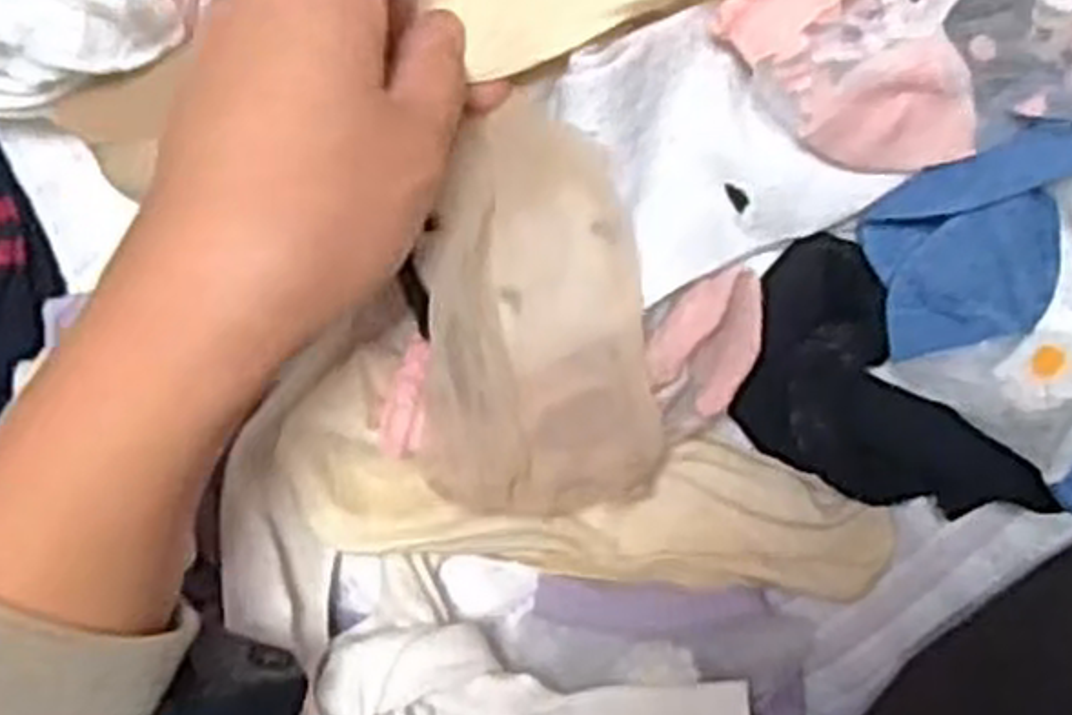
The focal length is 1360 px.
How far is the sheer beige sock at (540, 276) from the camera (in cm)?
36.1
